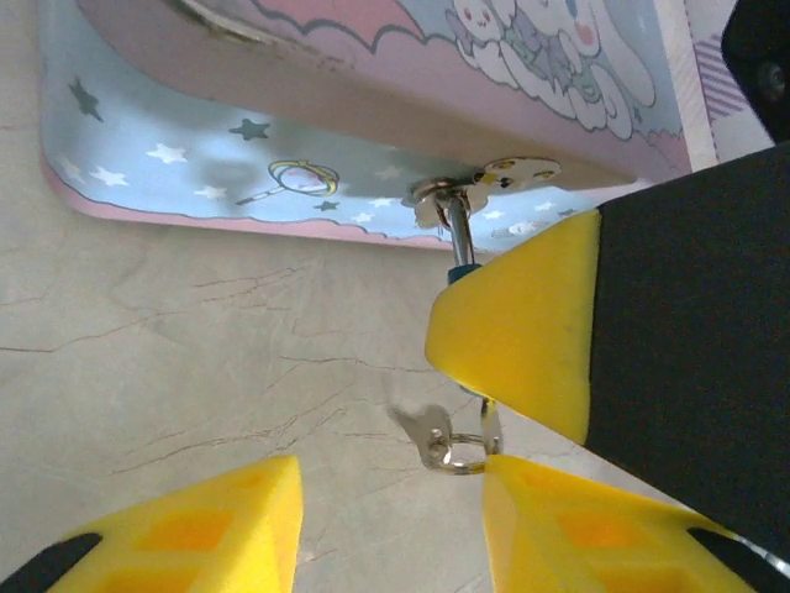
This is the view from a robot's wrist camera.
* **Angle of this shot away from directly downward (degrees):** 42
